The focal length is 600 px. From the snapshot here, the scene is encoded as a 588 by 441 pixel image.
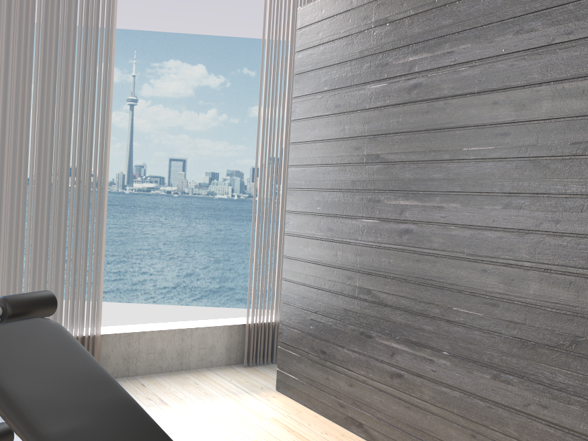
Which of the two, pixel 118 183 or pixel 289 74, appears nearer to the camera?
pixel 289 74

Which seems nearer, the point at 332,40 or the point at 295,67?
the point at 332,40

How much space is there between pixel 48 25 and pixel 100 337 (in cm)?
168

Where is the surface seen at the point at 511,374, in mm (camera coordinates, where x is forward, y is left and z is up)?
(2125, -765, -541)

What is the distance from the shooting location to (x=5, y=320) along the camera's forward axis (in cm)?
167

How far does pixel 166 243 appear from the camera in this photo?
32.2 metres

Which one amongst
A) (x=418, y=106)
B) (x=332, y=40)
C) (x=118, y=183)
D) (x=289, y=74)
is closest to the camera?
(x=418, y=106)

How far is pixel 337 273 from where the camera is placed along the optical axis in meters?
2.94

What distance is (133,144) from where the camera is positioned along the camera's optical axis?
105 ft

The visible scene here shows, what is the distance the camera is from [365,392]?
275 cm

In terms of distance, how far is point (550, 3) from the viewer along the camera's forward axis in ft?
6.66

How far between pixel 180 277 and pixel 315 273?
3001 cm

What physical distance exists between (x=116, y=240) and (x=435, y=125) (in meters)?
31.3

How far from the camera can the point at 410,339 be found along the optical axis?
252 cm

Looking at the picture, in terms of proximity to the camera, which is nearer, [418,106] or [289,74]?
[418,106]

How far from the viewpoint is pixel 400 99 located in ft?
8.56

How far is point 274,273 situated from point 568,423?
2.19 meters

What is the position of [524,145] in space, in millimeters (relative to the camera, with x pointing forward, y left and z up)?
(2100, -805, 262)

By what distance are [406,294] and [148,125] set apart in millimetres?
30996

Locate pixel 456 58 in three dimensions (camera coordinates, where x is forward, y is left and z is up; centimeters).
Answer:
(236, -64, 64)

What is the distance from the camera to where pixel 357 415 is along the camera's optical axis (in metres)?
2.79

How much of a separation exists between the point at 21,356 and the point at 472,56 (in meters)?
1.87

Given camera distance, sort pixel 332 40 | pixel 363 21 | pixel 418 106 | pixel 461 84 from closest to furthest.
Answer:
pixel 461 84 < pixel 418 106 < pixel 363 21 < pixel 332 40
